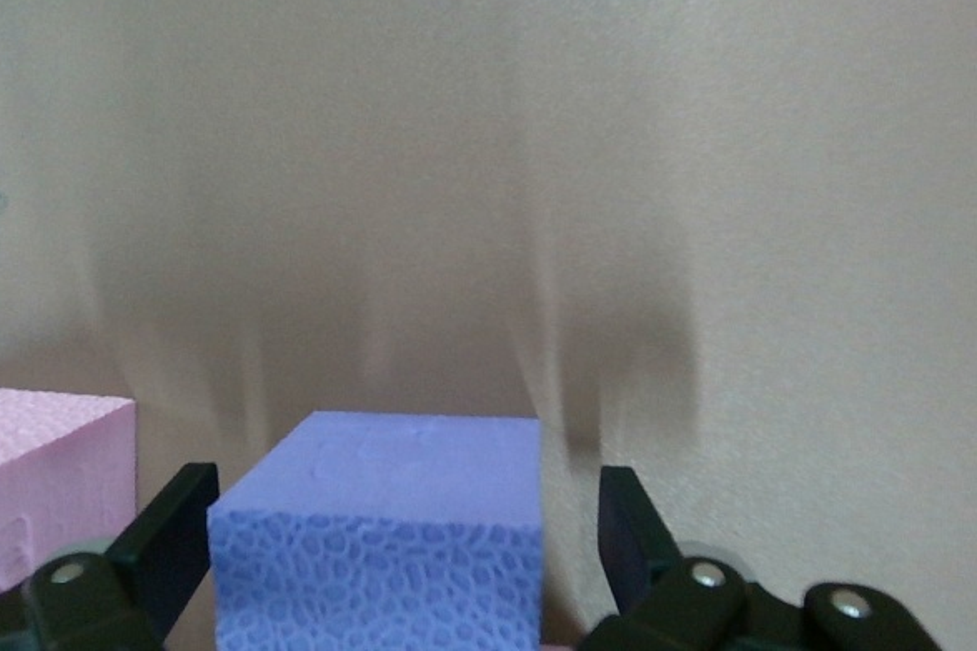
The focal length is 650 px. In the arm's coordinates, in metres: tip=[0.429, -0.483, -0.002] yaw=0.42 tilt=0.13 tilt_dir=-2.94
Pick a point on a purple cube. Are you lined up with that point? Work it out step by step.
Purple cube: pixel (385, 535)
Spot straight below the gripper: (409, 502)
Offset right in the picture ≈ 0.006 m, after correcting for the viewing angle (in raw pixels, the point is left of the landing spot)
Offset up in the picture ≈ 0.019 m, after correcting for the viewing angle (in raw pixels, the point is below the landing spot)
Picture right, in the arm's axes = (cos(yaw), sin(yaw)) = (cos(0.42), sin(0.42)) = (0.913, 0.408)
Picture up, in the arm's axes = (-sin(yaw), cos(yaw)) = (-0.408, 0.913)
Move = offset right × picture right + offset up × picture up = 0.006 × (0.913, 0.408) + 0.019 × (-0.408, 0.913) = (-0.002, 0.020) m
New position = tip + move = (0.429, -0.483) + (-0.002, 0.020) = (0.427, -0.463) m
Distance to move = √((-0.002)² + 0.020²) = 0.02010 m
Lined up (within 0.02 m)? 0.02010 ≥ 0.02, so no
